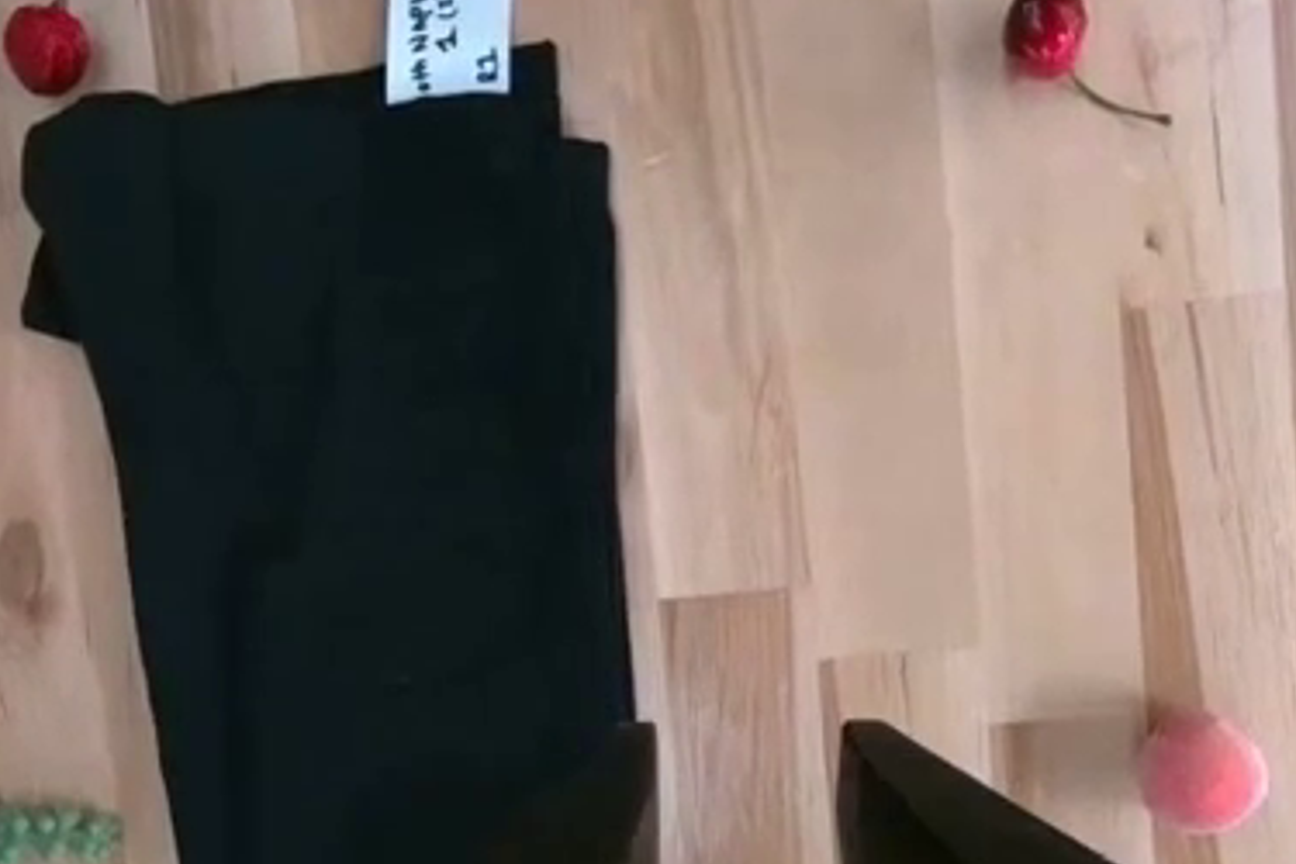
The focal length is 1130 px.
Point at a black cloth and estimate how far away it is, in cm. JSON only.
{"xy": [330, 257], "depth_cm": 31.5}
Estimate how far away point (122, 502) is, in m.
0.327
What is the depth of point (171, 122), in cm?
30.1
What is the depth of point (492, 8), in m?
0.312
